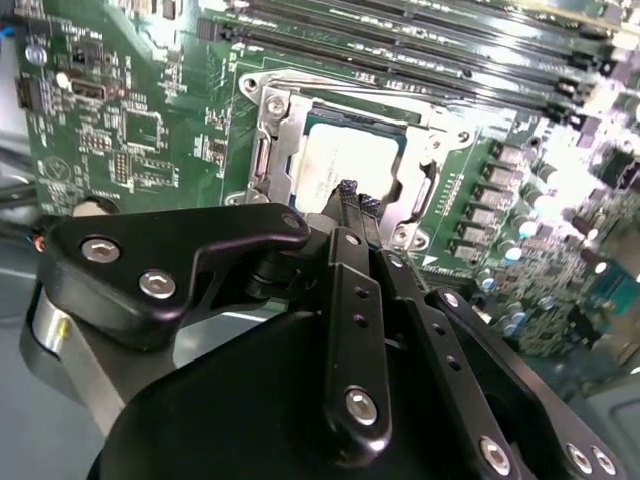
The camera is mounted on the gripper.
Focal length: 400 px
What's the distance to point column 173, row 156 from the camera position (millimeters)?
Around 182 mm.
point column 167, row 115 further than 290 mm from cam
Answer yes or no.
No.
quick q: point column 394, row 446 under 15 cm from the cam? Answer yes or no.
Yes.
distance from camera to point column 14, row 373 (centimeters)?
Around 16.4 cm.
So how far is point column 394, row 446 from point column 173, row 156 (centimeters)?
Around 15.8 cm.
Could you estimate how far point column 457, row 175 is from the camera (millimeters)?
Around 183 mm.
